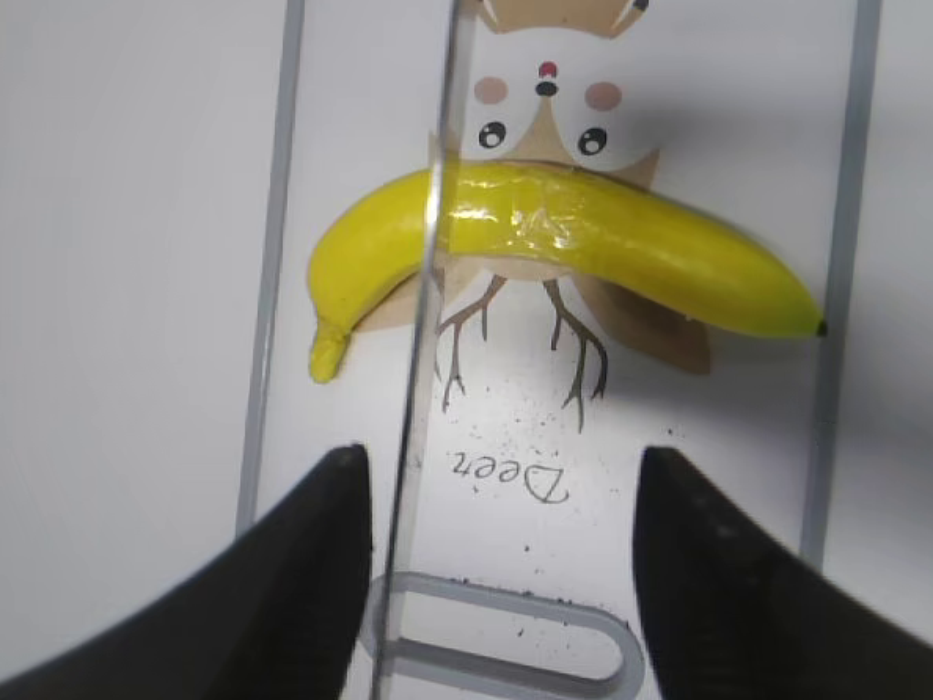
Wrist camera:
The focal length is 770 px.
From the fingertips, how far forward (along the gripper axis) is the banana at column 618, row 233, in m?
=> Approx. 0.143m.
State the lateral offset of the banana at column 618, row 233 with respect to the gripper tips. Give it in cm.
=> It comes to 3.9cm right.
